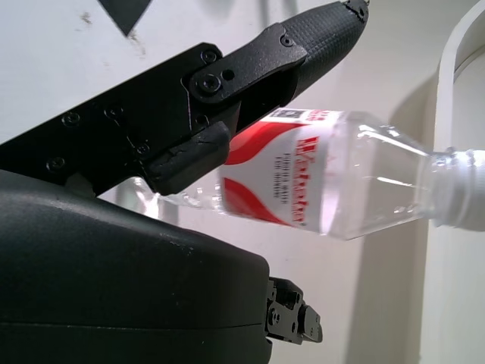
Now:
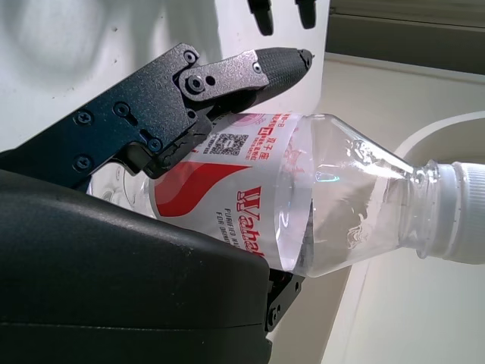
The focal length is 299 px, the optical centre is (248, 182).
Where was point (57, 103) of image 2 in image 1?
[222, 30]
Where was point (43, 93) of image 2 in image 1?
[214, 21]
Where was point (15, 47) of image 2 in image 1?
out of view
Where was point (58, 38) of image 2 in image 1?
out of view
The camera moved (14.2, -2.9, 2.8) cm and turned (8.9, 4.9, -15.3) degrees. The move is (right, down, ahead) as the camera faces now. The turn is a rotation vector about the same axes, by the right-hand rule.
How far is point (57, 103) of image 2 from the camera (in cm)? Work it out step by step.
In image 1: (222, 30)
Lens distortion: small
Without the rotation = (222, 30) rotated by (-8.9, -4.9, 15.3) degrees = (232, 79)
Parallax in x = 232 - 57 = 175 px
Pixels from centre = 232 - 248 = -16 px
Depth = (focal length * move right - pixels from centre * move ahead) / parallax = (299 * 14.2 - (-16) * 2.8) / 175 = (4245.8 - (-44.8)) / 175 = 4290.6 / 175 = 24.5 cm
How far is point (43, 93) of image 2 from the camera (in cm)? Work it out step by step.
In image 1: (214, 21)
Lens distortion: small
Without the rotation = (214, 21) rotated by (-8.9, -4.9, 15.3) degrees = (227, 69)
Parallax in x = 227 - 43 = 184 px
Pixels from centre = 227 - 248 = -21 px
Depth = (focal length * move right - pixels from centre * move ahead) / parallax = (299 * 14.2 - (-21) * 2.8) / 184 = (4245.8 - (-58.8)) / 184 = 4304.6 / 184 = 23.4 cm
